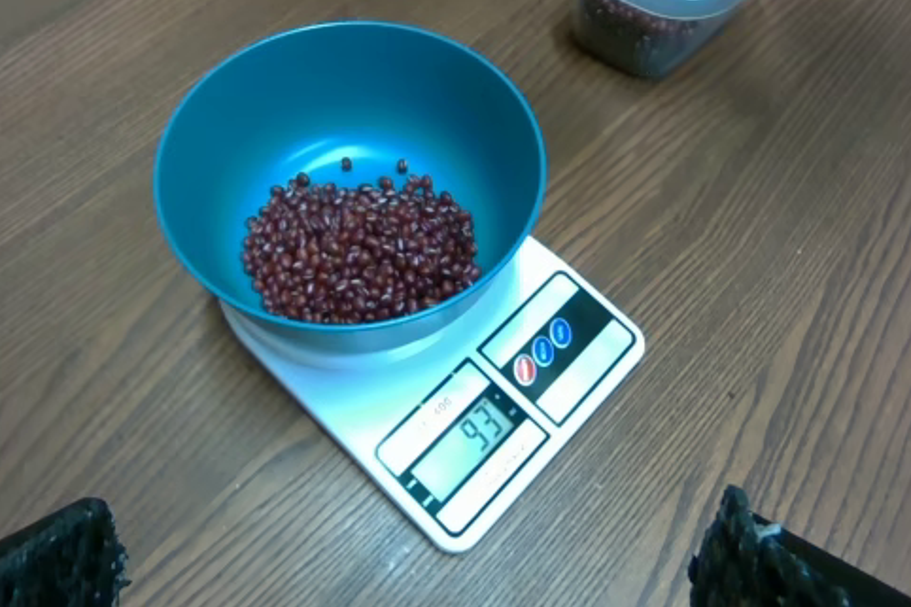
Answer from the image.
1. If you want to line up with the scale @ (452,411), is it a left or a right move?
right
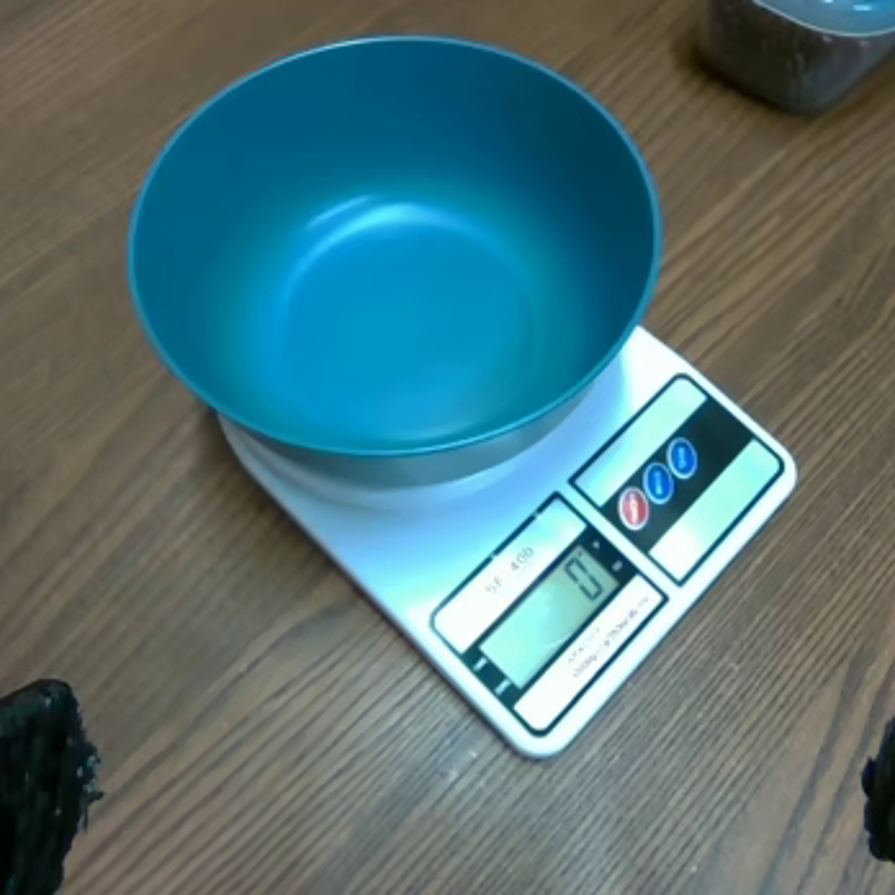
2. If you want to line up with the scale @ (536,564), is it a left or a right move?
right
